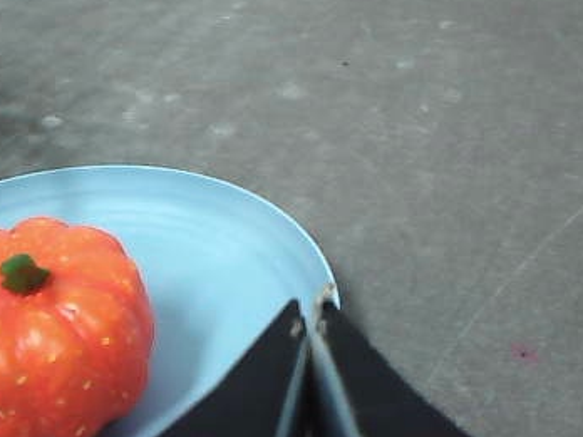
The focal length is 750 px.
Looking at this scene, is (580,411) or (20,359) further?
(580,411)

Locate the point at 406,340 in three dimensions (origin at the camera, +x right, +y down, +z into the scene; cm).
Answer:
(4.5, 4.8, 30.0)

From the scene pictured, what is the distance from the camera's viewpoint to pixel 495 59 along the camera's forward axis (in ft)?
1.68

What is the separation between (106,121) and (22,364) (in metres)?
0.24

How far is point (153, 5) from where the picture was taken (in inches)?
23.41

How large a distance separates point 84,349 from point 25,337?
0.02 m

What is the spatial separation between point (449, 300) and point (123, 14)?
38.1cm

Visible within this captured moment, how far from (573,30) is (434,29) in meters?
0.10

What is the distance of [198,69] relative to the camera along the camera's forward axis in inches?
19.75

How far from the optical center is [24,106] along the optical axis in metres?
0.46

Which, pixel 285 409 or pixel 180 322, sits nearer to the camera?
pixel 285 409

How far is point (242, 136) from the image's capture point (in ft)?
1.41

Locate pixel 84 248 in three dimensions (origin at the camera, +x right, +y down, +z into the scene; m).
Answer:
(-0.069, 0.010, 0.254)

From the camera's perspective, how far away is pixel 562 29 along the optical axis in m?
0.55

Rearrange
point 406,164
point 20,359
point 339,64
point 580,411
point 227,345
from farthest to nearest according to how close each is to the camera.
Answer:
point 339,64 > point 406,164 > point 227,345 > point 580,411 > point 20,359

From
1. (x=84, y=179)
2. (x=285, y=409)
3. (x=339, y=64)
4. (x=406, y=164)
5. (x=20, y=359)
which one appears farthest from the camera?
(x=339, y=64)

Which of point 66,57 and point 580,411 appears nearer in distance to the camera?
point 580,411

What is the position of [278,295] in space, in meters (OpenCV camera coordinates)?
(-0.005, 0.031, 0.310)

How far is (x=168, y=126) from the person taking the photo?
0.44 metres

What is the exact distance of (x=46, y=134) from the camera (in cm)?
43.0

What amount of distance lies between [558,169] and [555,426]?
0.17 metres

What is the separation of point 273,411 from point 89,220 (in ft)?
0.91

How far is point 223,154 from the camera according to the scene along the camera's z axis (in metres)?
0.41
